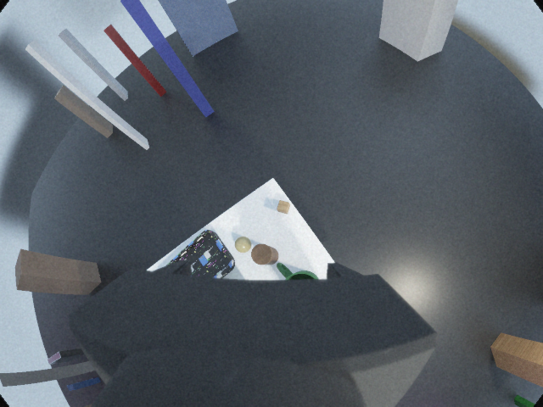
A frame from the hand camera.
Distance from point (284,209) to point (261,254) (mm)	127
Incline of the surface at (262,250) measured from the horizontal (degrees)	1
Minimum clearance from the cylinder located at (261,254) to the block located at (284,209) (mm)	86
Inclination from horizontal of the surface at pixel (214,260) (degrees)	0
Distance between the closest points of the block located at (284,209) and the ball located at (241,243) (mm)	94
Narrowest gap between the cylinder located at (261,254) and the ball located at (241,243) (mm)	24
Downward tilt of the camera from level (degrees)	69
